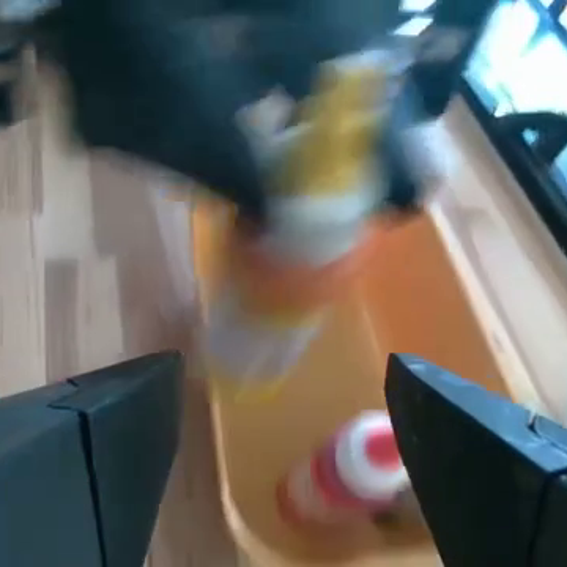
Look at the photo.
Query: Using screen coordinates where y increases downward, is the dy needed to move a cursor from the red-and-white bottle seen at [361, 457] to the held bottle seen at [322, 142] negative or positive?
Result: negative
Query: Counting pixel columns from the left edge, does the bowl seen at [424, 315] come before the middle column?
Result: no
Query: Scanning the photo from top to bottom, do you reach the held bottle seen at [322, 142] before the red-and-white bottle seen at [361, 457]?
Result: yes
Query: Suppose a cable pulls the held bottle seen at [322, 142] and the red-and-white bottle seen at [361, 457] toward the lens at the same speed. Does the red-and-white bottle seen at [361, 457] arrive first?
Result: no
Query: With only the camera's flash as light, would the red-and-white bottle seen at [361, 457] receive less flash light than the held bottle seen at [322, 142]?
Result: yes
